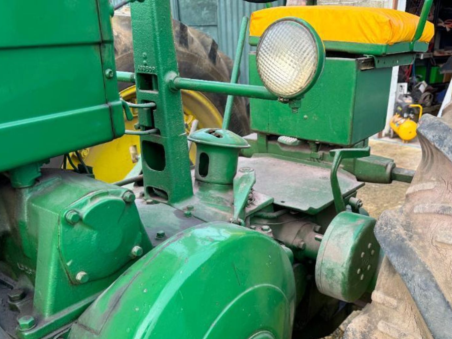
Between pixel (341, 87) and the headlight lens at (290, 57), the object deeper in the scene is pixel (341, 87).
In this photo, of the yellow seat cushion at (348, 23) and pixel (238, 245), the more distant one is the yellow seat cushion at (348, 23).
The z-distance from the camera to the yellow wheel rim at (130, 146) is 2.48 m.
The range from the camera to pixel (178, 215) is 1.64 m.
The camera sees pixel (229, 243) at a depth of 1.36 m.
